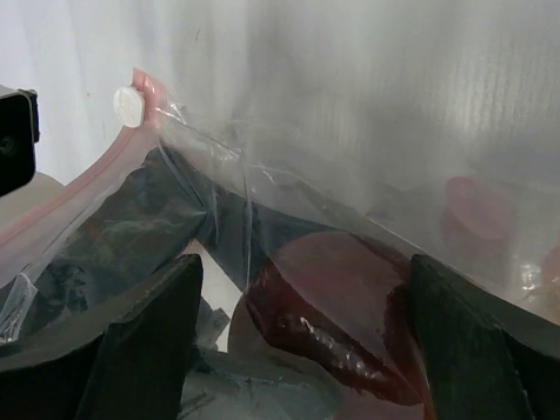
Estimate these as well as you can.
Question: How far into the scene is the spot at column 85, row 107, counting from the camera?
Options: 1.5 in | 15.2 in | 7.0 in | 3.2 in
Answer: 15.2 in

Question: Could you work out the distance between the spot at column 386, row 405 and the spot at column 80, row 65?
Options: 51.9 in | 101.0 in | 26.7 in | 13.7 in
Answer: 13.7 in

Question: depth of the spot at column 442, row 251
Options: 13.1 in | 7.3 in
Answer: 7.3 in

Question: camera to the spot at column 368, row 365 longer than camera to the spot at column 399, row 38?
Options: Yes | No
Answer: No

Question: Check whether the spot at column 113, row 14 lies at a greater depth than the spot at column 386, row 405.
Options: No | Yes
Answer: Yes

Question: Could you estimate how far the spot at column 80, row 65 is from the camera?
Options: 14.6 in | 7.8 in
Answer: 14.6 in

